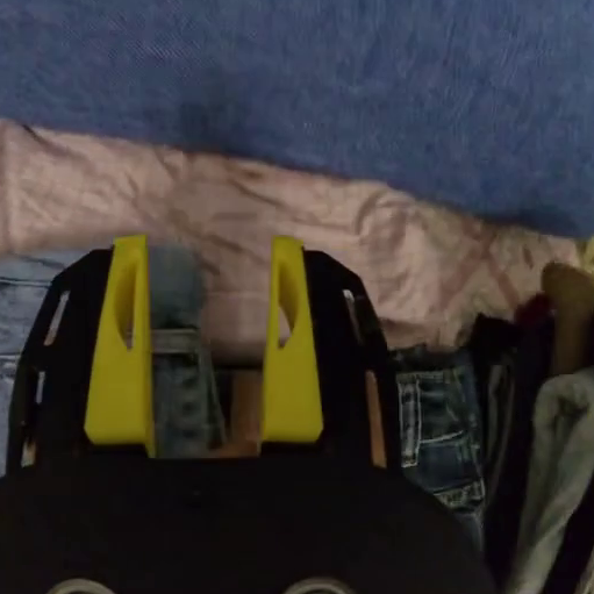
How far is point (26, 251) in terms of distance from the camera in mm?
269

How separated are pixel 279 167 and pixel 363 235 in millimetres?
122

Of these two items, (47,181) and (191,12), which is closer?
(191,12)

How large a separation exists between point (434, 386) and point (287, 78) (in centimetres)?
31.4

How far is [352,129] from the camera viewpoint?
0.293 metres

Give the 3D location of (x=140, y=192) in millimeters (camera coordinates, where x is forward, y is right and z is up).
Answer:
(324, -176, 117)

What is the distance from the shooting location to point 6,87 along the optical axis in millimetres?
203

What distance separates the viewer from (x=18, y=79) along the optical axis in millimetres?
198

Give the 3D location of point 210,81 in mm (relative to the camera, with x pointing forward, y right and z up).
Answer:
(241, -70, 191)

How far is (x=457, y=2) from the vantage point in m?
0.205

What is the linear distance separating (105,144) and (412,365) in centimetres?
43.4

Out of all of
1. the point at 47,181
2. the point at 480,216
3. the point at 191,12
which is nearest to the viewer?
the point at 191,12

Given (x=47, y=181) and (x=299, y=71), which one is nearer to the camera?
(x=299, y=71)

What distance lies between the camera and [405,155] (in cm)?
32.0

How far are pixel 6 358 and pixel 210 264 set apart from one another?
0.216m

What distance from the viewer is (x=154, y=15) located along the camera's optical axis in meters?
0.185

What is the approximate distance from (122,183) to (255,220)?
16.5 centimetres

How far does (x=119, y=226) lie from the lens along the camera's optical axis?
306 millimetres

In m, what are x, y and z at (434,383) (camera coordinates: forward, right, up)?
(0.305, 0.134, -0.084)

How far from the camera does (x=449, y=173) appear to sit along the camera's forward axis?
0.339 meters

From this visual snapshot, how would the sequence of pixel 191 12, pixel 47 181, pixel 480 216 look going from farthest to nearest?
1. pixel 480 216
2. pixel 47 181
3. pixel 191 12

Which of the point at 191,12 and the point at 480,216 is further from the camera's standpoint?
the point at 480,216

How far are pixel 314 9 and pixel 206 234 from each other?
0.786ft
